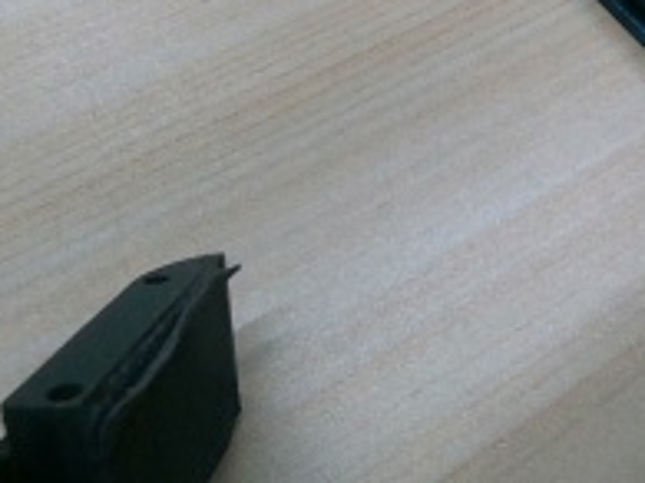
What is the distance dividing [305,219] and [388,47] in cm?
4.2

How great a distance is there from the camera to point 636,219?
12.6 cm

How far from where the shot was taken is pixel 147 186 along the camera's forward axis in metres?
0.132

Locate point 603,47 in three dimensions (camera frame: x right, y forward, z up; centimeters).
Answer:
(6.0, 14.5, 4.1)

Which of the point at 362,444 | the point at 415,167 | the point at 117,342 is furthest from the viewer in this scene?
the point at 415,167

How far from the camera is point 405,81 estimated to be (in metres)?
0.140

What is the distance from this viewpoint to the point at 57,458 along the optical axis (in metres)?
0.066

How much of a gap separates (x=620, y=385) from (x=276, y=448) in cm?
5.7

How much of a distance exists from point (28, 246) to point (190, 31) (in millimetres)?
52

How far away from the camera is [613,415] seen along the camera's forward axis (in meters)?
0.111

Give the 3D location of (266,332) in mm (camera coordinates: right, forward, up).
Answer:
(-9, 120, -15)

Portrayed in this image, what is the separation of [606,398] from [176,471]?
7.0 cm

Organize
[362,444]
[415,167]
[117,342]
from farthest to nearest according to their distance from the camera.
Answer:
[415,167] → [362,444] → [117,342]

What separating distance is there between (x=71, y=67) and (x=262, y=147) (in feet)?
0.130

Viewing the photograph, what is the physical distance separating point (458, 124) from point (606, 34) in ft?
0.139

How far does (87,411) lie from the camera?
2.58 inches

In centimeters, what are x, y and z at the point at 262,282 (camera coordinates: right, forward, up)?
(-0.9, 12.4, -0.7)

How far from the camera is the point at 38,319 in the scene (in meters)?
0.122

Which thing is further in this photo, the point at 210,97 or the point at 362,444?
the point at 210,97

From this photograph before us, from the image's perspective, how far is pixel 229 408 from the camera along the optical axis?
0.112 m

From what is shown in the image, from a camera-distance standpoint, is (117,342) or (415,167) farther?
(415,167)

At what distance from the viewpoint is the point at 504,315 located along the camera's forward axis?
0.389ft
